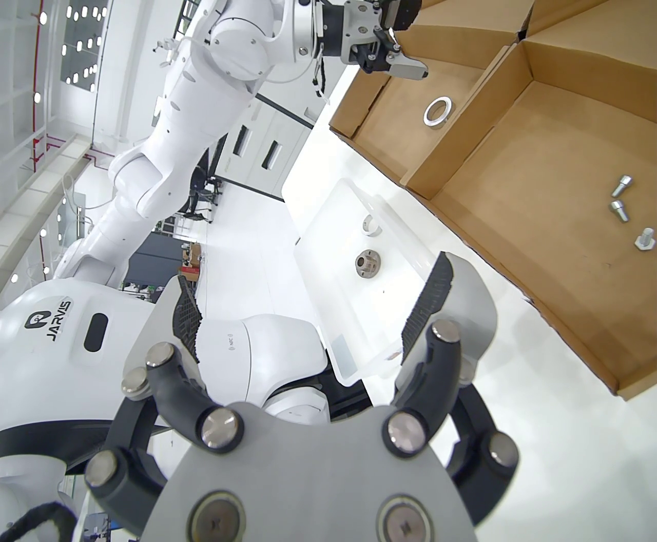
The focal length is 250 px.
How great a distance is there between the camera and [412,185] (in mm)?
359

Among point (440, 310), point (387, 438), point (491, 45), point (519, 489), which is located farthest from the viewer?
point (491, 45)

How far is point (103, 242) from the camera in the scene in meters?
0.471

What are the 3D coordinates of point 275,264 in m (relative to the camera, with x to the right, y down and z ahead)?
(-0.426, 0.031, 2.706)

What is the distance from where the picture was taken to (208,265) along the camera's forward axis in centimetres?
466.5

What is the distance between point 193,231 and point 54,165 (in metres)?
3.152

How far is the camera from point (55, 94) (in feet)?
14.460

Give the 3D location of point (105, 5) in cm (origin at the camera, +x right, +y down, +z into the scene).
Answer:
(-344.5, -429.1, 361.6)

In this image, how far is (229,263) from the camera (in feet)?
12.957

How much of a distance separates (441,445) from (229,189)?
4.777m

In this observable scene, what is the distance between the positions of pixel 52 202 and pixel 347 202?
6984 millimetres

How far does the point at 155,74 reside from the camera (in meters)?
4.441

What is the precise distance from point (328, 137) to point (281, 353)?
0.592m

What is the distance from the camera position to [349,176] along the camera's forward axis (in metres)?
0.591

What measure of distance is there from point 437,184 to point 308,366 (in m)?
0.446

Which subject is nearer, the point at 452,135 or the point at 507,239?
the point at 507,239

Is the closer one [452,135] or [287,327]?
[452,135]

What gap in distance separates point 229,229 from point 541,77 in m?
4.348

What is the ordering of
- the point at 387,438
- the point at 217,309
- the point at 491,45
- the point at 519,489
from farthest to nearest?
the point at 217,309
the point at 491,45
the point at 519,489
the point at 387,438

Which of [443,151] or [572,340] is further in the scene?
[443,151]

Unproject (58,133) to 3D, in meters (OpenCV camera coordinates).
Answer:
(-5.402, -2.752, 4.905)

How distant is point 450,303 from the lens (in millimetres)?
79

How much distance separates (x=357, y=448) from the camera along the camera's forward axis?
0.179ft
